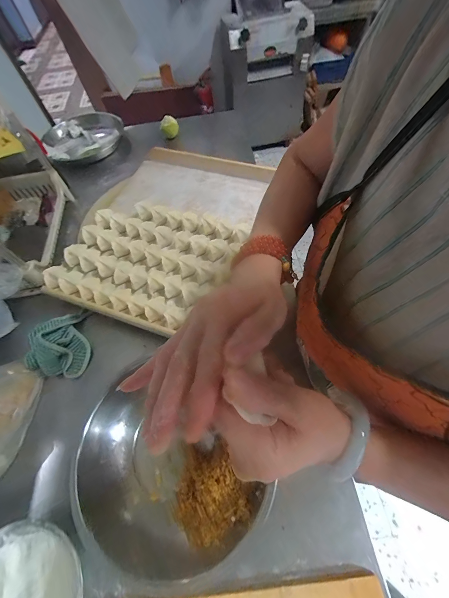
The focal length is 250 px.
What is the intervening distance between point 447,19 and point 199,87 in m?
1.51

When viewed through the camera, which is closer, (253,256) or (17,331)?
(253,256)

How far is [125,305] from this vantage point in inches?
20.44

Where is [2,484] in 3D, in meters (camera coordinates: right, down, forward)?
(-0.382, 0.318, 0.436)

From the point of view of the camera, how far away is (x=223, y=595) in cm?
33.8

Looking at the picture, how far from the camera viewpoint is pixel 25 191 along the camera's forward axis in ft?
2.42

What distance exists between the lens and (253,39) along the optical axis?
156.1 cm

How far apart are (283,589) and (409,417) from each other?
0.33 m

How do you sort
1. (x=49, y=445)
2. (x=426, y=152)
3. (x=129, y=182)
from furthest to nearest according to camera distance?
(x=129, y=182), (x=49, y=445), (x=426, y=152)

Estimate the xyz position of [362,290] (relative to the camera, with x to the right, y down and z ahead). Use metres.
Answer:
(0.120, -0.007, 0.222)

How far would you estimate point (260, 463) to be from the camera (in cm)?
14.4

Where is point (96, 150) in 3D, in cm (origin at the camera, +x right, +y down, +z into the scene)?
(-42.8, -49.5, 84.7)

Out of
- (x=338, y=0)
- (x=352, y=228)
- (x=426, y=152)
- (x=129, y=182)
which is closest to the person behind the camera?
(x=426, y=152)

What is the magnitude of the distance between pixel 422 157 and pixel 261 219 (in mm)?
178

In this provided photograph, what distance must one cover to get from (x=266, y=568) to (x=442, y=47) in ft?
6.66

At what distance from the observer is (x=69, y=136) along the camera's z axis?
3.059 ft

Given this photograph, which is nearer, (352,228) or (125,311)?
(352,228)

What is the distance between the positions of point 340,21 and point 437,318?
8.581 ft

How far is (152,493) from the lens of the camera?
0.41m

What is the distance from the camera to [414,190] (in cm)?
18.4

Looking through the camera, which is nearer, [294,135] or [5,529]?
[5,529]

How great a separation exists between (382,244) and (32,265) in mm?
638

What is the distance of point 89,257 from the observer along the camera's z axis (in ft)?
1.86
